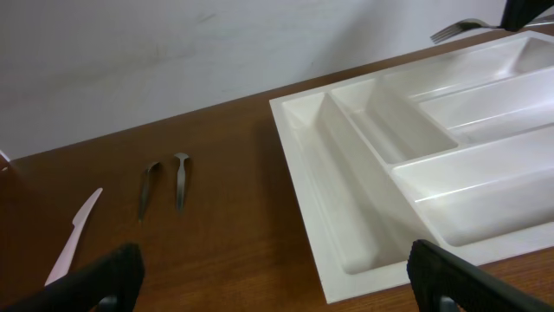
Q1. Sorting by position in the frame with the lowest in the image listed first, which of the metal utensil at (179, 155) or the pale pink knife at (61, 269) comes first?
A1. The pale pink knife.

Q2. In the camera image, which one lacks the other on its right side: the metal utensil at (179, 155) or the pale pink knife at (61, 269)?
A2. The metal utensil.

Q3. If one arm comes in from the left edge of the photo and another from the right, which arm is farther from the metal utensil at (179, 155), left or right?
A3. Right.

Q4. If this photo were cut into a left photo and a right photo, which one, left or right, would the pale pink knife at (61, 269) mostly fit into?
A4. Left.

